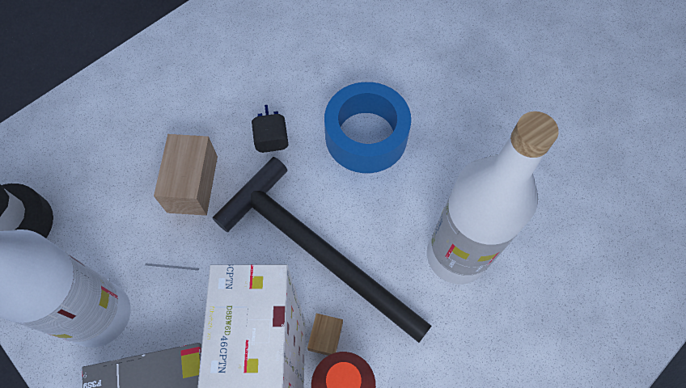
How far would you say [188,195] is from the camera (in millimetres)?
643

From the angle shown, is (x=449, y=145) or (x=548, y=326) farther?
(x=449, y=145)

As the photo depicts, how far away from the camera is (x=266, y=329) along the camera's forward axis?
15.95 inches

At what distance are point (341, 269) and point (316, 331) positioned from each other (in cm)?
7.6

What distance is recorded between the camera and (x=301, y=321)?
57.1 cm

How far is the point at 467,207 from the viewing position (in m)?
0.486

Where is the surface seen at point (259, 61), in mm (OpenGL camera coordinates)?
(-122, 194, -789)

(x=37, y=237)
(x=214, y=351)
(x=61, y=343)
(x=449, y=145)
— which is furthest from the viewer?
(x=449, y=145)

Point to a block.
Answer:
(186, 175)

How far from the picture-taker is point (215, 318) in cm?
40.8

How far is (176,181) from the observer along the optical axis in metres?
0.650

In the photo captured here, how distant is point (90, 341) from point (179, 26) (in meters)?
0.471

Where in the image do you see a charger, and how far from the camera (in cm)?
(269, 132), 70.0 cm

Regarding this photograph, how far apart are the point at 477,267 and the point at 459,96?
27.9 cm

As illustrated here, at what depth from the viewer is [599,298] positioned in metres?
0.647

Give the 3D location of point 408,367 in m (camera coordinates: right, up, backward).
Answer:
(0.075, -0.197, -0.615)

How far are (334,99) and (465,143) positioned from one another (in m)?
0.187

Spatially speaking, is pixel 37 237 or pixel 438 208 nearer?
pixel 37 237

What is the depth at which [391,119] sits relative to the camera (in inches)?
28.76
